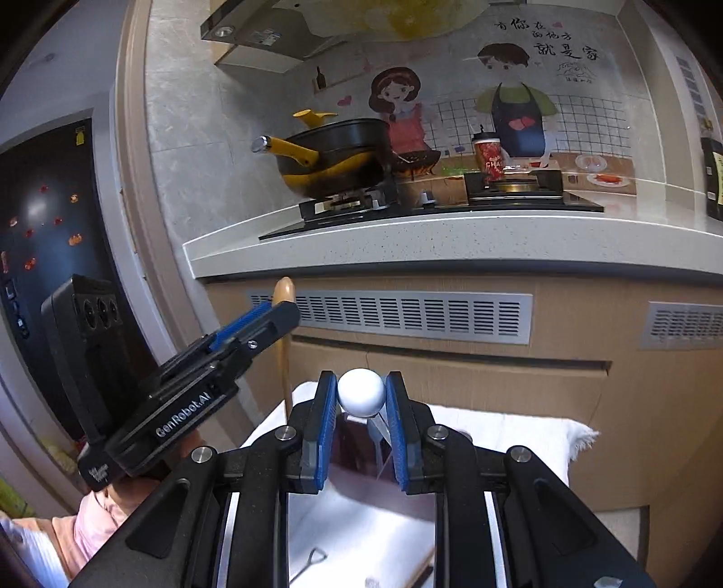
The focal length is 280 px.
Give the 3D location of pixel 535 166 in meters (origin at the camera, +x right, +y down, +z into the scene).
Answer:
(0.534, -0.427, 0.645)

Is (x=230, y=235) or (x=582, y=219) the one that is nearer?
(x=582, y=219)

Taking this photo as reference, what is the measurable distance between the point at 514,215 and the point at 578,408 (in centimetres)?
34.2

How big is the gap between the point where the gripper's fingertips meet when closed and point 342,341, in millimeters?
433

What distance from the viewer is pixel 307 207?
69.9 cm

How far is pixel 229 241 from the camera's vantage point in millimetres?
775

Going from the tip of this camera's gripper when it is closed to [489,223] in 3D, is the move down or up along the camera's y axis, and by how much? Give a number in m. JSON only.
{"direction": "up", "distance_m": 0.134}

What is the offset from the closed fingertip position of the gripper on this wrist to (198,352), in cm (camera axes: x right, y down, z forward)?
(-12.0, -0.3, 4.9)

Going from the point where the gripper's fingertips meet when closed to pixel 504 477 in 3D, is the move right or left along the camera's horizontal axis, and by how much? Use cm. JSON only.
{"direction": "right", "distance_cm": 4.1}

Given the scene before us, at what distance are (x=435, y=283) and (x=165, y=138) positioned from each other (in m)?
0.81

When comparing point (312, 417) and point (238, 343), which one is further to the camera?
point (238, 343)

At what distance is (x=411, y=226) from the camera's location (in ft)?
1.12

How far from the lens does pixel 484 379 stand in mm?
416

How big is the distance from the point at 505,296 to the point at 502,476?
0.33 meters

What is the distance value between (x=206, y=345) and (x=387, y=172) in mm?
647

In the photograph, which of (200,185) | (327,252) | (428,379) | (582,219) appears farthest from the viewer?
(200,185)

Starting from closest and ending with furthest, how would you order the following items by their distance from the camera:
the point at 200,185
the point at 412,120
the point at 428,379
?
the point at 428,379, the point at 200,185, the point at 412,120

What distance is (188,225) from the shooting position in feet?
2.15

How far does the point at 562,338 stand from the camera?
0.32 meters

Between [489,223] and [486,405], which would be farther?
[486,405]

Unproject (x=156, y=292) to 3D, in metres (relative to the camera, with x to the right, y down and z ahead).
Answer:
(-0.589, -0.041, 0.648)

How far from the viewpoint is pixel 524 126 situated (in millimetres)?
599

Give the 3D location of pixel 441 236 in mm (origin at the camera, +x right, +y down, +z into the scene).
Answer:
(101, -87, 330)

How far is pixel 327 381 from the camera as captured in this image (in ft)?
0.36

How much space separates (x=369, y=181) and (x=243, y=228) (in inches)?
17.37

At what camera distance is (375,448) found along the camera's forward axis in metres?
0.34

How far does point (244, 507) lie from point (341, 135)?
63.9 centimetres
